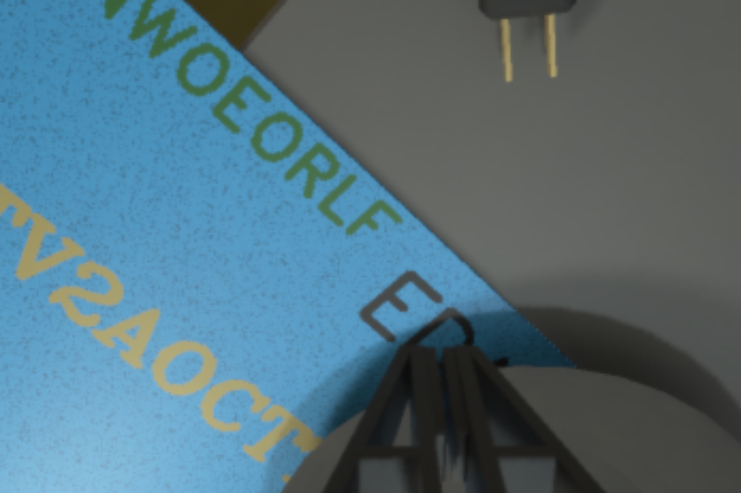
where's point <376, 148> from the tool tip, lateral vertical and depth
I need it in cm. 1.1 cm left, then 0.9 cm up, then 11.0 cm forward
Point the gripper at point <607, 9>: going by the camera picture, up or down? up
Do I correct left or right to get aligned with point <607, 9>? right
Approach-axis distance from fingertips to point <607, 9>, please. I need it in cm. 10.3 cm
